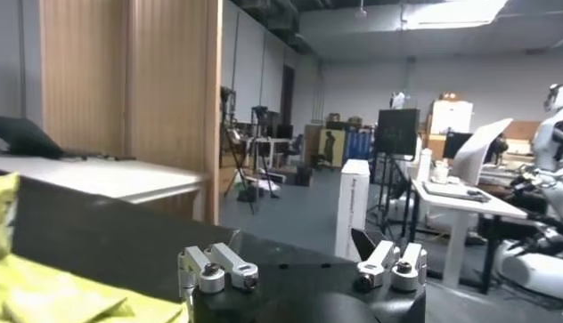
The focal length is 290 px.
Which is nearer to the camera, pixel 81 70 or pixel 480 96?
pixel 81 70

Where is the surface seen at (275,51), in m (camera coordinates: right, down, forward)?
(-0.148, -2.858, 7.646)

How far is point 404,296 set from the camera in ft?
0.444

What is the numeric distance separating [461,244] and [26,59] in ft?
13.778

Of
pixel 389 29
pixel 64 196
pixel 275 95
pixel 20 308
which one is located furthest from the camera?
pixel 275 95

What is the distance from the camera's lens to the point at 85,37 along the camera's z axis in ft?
6.494

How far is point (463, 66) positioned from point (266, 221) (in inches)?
264.67

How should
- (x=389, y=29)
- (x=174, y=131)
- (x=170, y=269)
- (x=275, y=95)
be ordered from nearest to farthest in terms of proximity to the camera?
1. (x=170, y=269)
2. (x=174, y=131)
3. (x=389, y=29)
4. (x=275, y=95)

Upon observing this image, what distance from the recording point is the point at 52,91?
1.939m

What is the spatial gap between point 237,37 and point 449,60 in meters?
5.217

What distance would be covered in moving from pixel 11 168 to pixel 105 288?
116.1 cm

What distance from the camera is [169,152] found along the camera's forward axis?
177.9 cm

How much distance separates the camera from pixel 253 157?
494.2cm

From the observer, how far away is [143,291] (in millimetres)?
426

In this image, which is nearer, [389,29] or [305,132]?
[389,29]

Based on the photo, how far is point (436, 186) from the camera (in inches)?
57.65

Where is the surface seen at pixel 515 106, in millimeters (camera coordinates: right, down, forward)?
(5291, -1246, 6543)

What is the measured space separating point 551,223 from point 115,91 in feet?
8.440

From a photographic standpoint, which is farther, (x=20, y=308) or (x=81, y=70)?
(x=81, y=70)

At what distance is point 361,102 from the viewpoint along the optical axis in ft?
25.928

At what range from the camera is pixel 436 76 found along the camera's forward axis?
7384mm

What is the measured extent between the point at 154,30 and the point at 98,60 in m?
0.583

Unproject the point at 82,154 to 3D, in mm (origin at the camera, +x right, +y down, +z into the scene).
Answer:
(-1103, -39, 1621)
